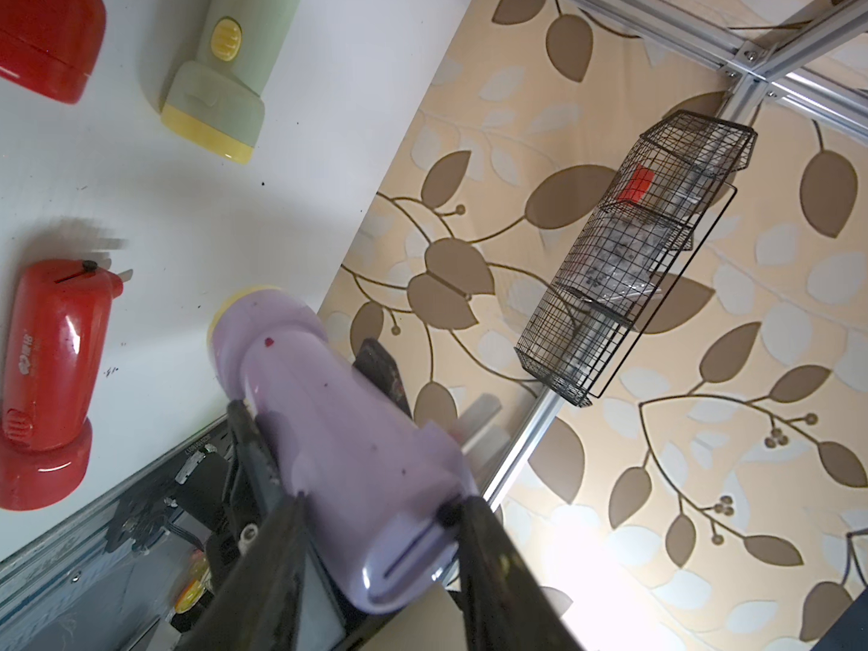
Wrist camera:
Lengthwise, the red flashlight at [37, 450] comes in at around 123 millimeters.
The red flashlight at [37, 450] sits 202 millimeters from the camera.
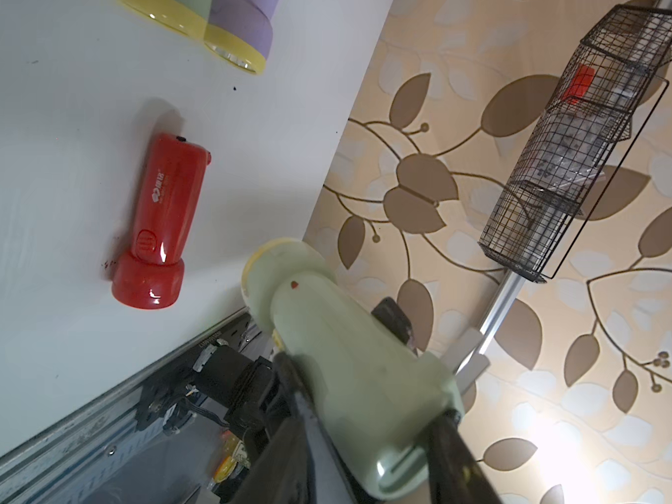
The red flashlight at [149, 273] sits 246 millimeters from the camera.
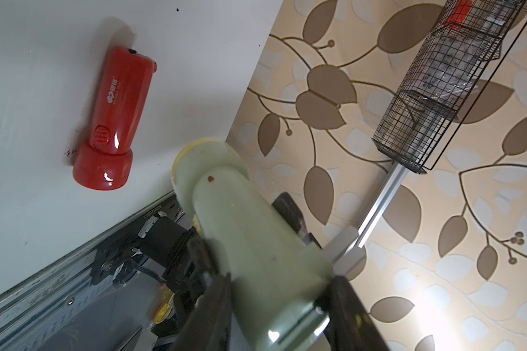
The red flashlight at [105, 155] sits 240 millimeters from the camera.
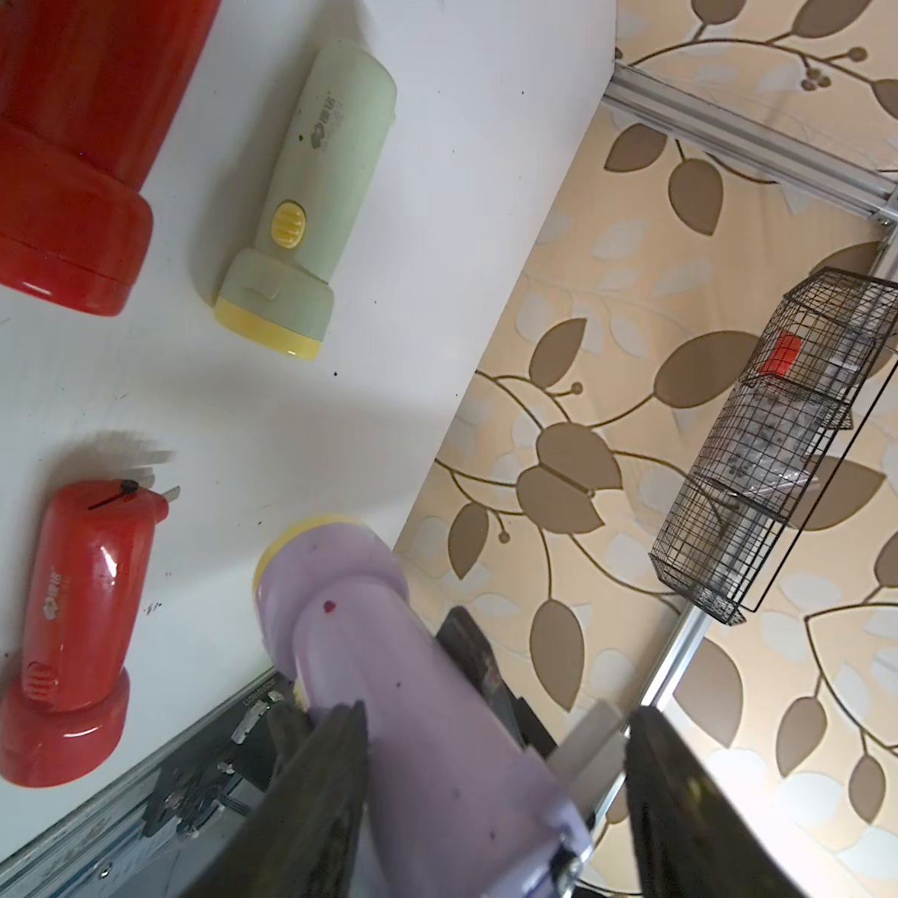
The red flashlight at [63, 706] sits 206 millimeters from the camera.
